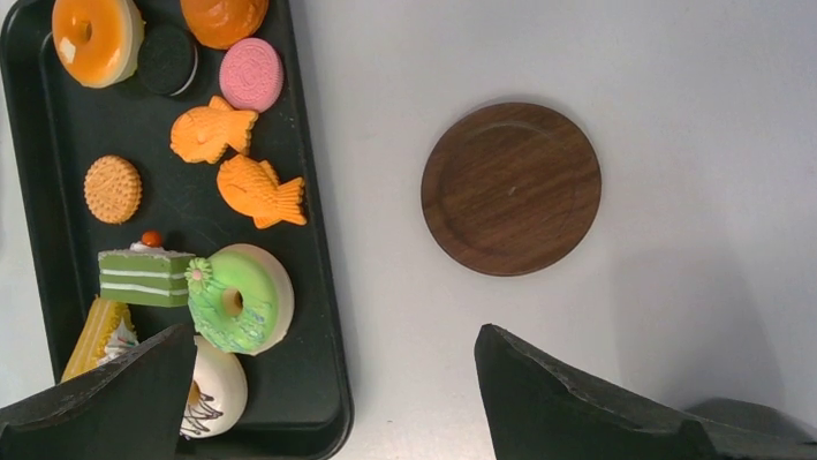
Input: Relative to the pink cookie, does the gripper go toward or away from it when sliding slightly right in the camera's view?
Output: away from
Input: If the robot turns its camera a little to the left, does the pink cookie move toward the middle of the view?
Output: yes
